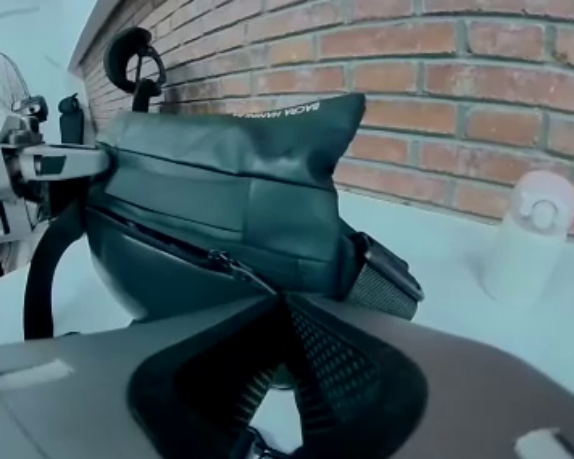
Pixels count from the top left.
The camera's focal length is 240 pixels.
<question>Which of the spot at column 218, row 148 and the spot at column 302, row 311 is at the greater distance from the camera?</question>
<answer>The spot at column 218, row 148</answer>
<question>Which of the bag near column 228, row 187 and the spot at column 197, row 29 is at the greater distance from the camera?</question>
<answer>The spot at column 197, row 29</answer>
<question>Which of the spot at column 102, row 213 and the spot at column 360, row 252 is at the greater distance from the camera?</question>
<answer>The spot at column 102, row 213</answer>
<question>Which of the spot at column 186, row 287 and the spot at column 307, row 176 is at the greater distance from the camera?</question>
<answer>The spot at column 186, row 287</answer>
<question>Not the pixel distance, the real one: how far is the spot at column 102, row 213 from the bag near column 228, row 187? Answer in cm.</question>
<answer>16.2 cm</answer>
